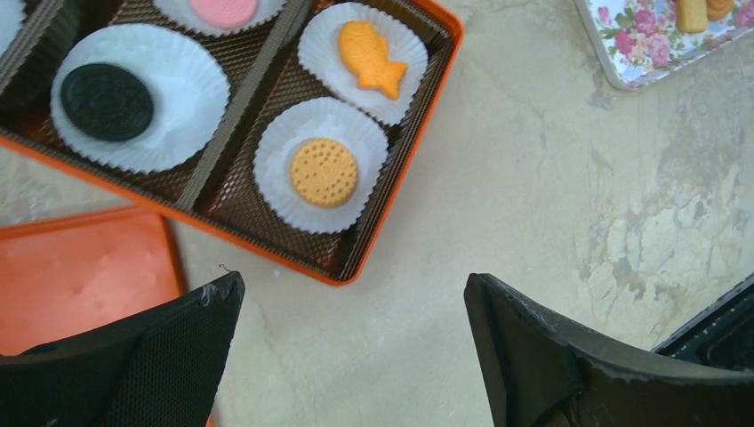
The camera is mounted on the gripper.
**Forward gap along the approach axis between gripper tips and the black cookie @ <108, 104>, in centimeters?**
11.5 cm in the pointing direction.

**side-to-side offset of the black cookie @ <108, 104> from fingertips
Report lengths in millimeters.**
It comes to 152 mm left.

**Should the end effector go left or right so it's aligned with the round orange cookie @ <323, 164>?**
From what I can see, left.

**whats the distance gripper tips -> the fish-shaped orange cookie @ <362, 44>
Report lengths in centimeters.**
The gap is 19.4 cm.

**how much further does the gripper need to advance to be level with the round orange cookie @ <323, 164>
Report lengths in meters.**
Approximately 0.125 m.

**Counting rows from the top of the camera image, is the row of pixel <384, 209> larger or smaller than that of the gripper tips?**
The row number is smaller for pixel <384, 209>.

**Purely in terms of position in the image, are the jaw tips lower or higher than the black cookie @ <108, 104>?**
The jaw tips are lower in the image.

